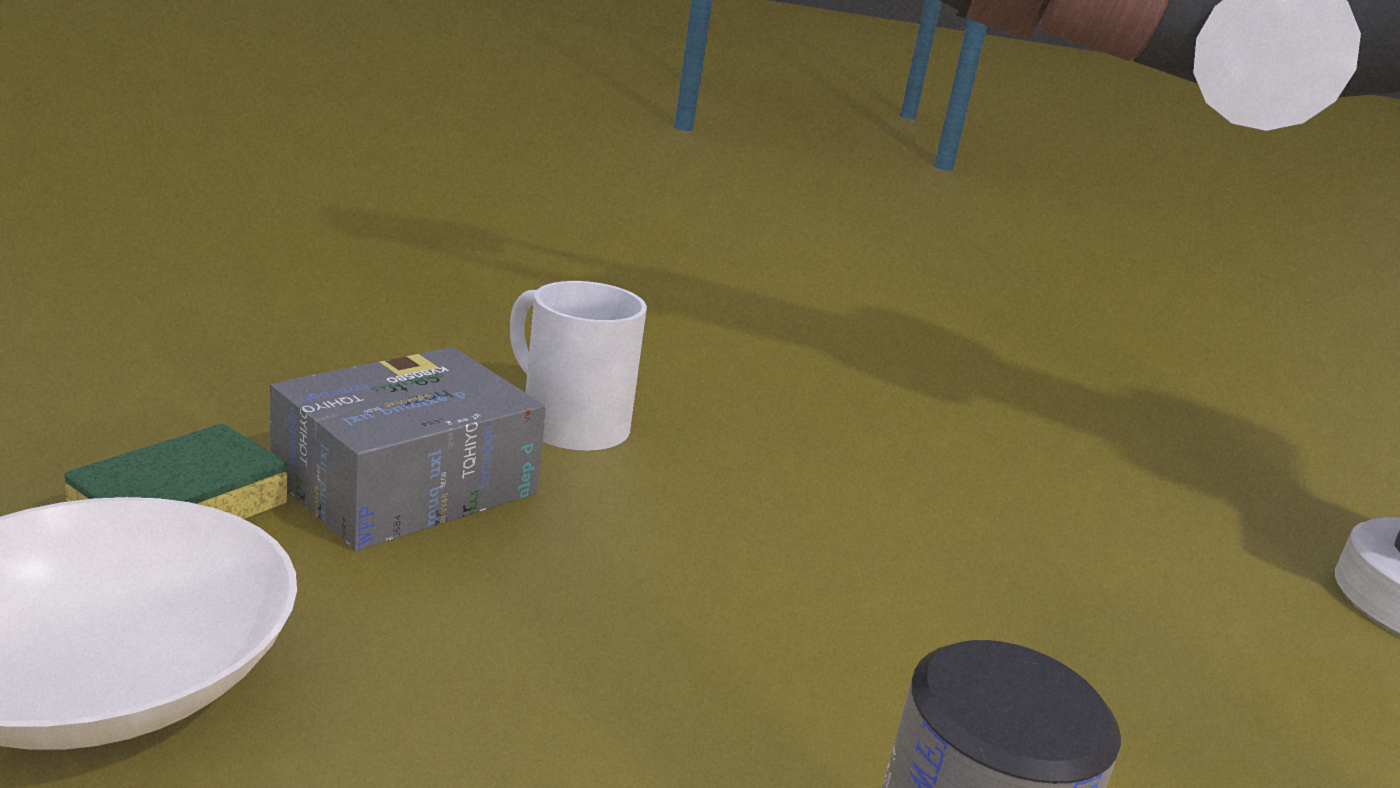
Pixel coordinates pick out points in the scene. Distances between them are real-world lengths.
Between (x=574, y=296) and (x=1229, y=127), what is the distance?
86.33 inches

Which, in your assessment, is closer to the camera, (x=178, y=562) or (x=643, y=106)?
(x=178, y=562)

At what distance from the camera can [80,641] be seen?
503 mm

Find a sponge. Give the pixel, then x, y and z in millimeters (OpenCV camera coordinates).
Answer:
(190, 473), at (-260, 41, 596)

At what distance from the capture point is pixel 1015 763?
1.123ft

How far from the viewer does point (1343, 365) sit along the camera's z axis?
1.123 m

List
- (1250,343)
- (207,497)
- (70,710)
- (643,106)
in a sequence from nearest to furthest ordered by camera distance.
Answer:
1. (70,710)
2. (207,497)
3. (1250,343)
4. (643,106)

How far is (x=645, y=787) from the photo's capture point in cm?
47.9

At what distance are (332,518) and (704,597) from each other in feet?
0.653

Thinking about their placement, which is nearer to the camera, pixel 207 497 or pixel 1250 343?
pixel 207 497

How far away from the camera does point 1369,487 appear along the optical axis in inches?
34.08

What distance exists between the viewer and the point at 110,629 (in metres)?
0.513

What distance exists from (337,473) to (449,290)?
383mm

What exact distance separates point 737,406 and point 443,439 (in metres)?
0.273

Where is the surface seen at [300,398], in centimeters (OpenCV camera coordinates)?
(-21.3, 0.2, 62.1)

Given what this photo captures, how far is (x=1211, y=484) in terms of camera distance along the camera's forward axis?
32.67 inches

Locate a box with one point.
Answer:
(405, 443)

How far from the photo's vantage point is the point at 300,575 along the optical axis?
1.890 ft

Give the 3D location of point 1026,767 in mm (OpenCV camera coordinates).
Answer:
(96, 109, 342)
